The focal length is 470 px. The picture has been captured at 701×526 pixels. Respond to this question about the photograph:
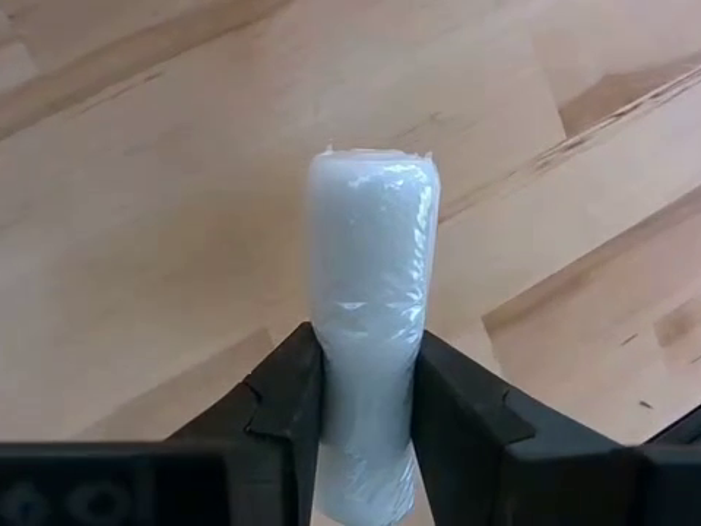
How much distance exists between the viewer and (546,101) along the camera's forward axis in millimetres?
171

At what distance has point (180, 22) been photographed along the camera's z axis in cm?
13.2

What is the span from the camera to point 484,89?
16.3 centimetres

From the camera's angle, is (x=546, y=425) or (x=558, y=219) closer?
(x=546, y=425)

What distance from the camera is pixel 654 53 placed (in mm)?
182

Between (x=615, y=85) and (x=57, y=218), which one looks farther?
(x=615, y=85)

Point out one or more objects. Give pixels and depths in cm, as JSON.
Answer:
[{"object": "white plastic-wrapped roll", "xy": [374, 263], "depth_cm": 8.5}]

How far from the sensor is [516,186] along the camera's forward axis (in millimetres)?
173

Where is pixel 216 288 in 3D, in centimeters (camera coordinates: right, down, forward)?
(-4.2, 0.8, 14.7)

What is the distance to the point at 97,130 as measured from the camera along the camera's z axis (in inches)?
5.13

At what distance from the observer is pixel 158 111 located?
0.134 metres

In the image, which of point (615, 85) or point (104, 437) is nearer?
point (104, 437)

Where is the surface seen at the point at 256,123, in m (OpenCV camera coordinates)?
(-0.029, -0.042, 0.143)

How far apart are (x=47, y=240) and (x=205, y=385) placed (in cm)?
6.4

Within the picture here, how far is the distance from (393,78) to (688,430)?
206mm

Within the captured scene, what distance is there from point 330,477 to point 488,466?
0.046 meters

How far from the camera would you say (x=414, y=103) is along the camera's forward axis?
15.7cm

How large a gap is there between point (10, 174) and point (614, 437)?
245 millimetres
